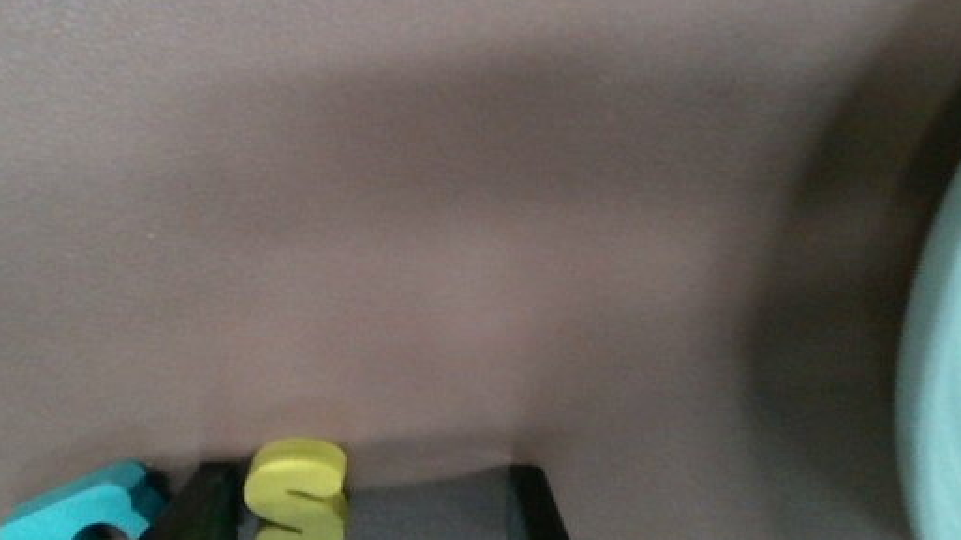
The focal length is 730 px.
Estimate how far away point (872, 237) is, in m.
0.136
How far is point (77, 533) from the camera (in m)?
0.147
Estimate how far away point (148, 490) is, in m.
0.149
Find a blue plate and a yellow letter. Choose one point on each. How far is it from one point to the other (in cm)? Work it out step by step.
Blue plate: at (960, 327), depth ≈ 11.3 cm
Yellow letter: at (296, 475), depth ≈ 14.3 cm
Gap in the image plane ≈ 11.4 cm
Depth gap = 14.3 − 11.3 = 3.0 cm
Straight-line distance = √(gap in the image plane² + depth gap²) = √(11.4² + 3.0²) = 11.8 cm
